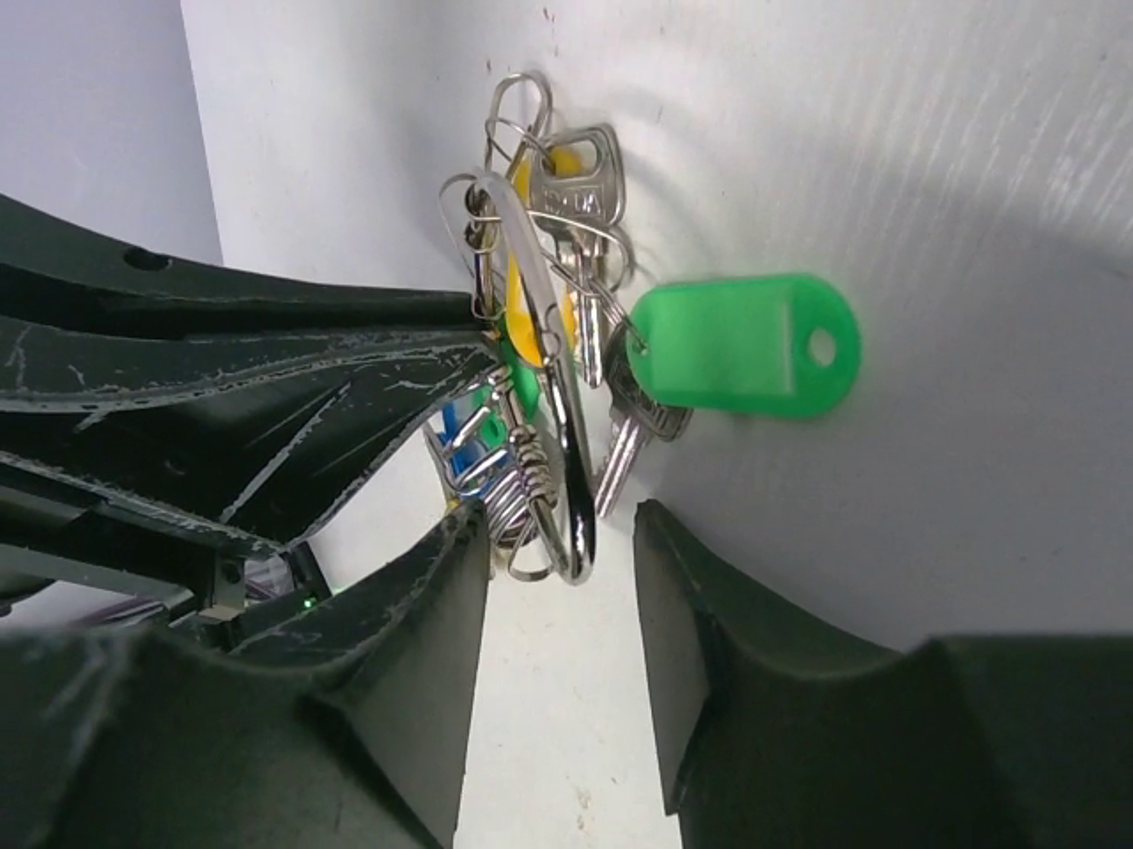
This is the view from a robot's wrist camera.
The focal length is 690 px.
Between the yellow tag at 563,160 and the green key at 769,345, the object deeper in the scene is the yellow tag.
The real width of the green key at 769,345 is roughly 22 millimetres.
